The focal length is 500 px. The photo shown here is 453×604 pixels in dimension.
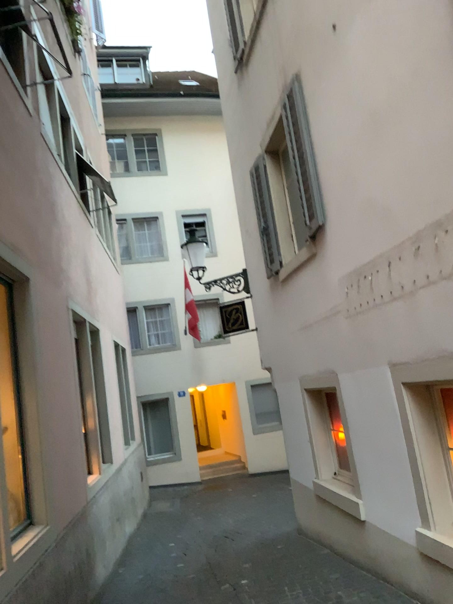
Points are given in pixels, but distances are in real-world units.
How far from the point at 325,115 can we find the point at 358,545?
3939 millimetres

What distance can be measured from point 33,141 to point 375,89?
325cm

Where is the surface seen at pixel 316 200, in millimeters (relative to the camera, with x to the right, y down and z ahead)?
(862, -902, 4789)

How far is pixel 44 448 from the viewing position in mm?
4176

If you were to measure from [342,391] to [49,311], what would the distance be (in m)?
2.90

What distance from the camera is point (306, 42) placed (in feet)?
15.6

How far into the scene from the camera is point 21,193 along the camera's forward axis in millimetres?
4473

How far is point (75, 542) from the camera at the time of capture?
14.9ft

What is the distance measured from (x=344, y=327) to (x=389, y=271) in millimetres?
1010

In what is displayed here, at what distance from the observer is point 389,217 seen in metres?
3.52

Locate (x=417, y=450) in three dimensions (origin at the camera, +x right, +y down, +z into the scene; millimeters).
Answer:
(1366, 1103, 3582)

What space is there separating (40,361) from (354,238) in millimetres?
2864

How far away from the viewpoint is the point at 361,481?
179 inches

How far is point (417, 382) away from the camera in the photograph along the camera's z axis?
3.50 m

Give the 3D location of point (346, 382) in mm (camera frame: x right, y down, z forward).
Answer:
(1113, 795, 4621)

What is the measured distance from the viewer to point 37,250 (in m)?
4.74

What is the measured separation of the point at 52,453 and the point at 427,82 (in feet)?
13.0

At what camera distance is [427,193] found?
3033 millimetres
